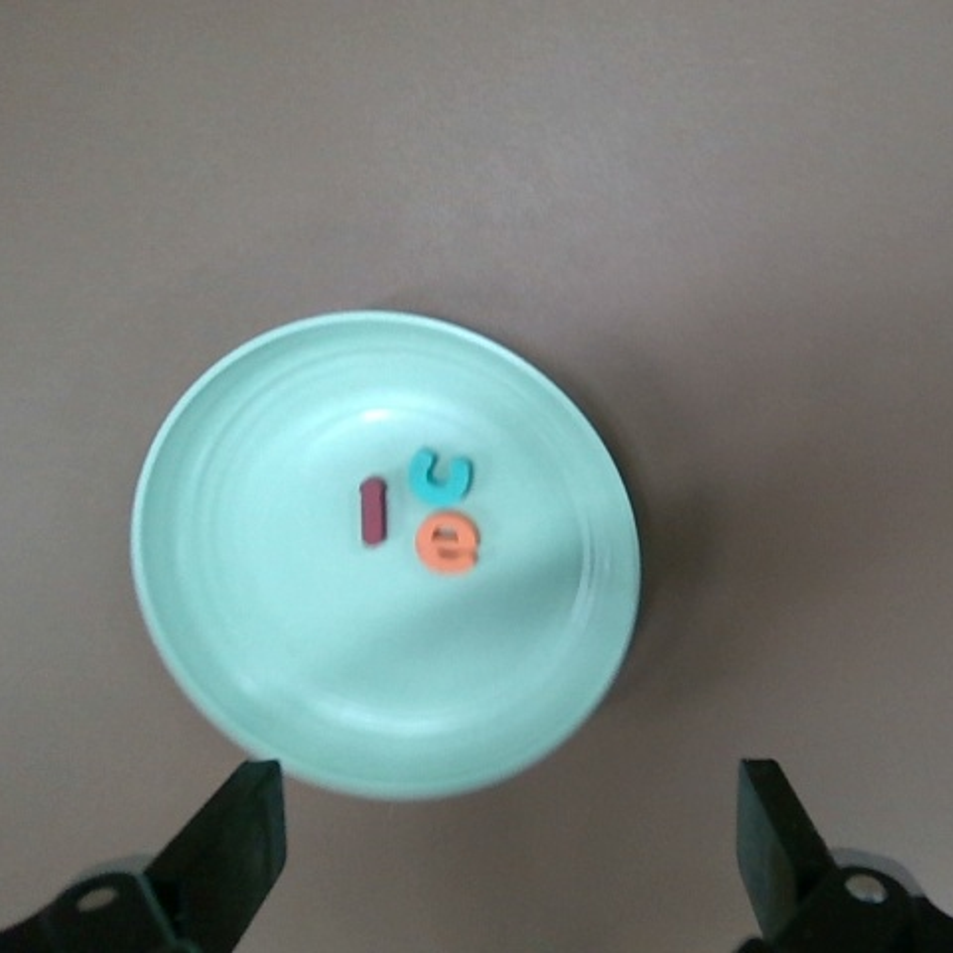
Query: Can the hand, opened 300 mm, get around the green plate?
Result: yep
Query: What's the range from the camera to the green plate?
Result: 319 mm
